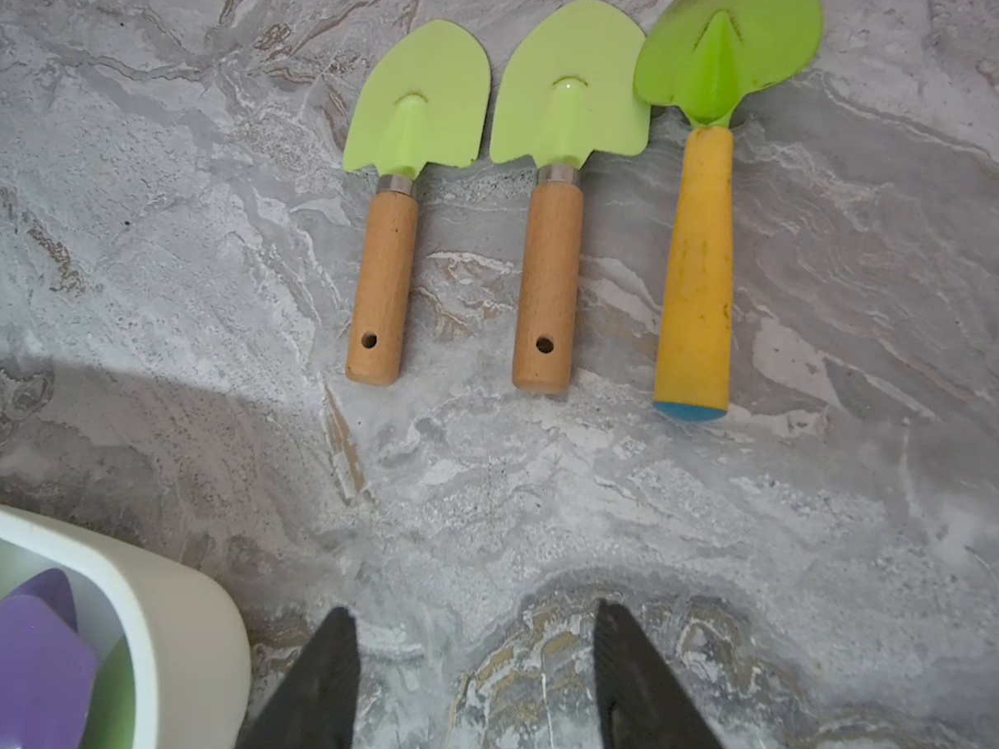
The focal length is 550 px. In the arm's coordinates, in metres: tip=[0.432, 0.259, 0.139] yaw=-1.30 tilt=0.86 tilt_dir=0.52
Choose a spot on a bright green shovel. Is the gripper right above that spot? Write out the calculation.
Bright green shovel: pixel (571, 110)
Spot straight below the gripper: (575, 590)
Error right in the picture ≈ 0.012 m
Error up in the picture ≈ 0.181 m
Picture right, in the arm's axes = (cos(yaw), sin(yaw)) = (cos(-1.30), sin(-1.30)) = (0.267, -0.964)
Picture up, in the arm's axes = (-sin(yaw), cos(yaw)) = (0.964, 0.267)
Move = error right × picture right + error up × picture up = 0.012 × (0.267, -0.964) + 0.181 × (0.964, 0.267) = (0.178, 0.037) m
Goal = tip + move = (0.432, 0.259) + (0.178, 0.037) = (0.610, 0.296) m
Distance to move = √(0.178² + 0.037²) = 0.182 m
Lined up (within 0.02 m)? 0.182 ≥ 0.02, so no
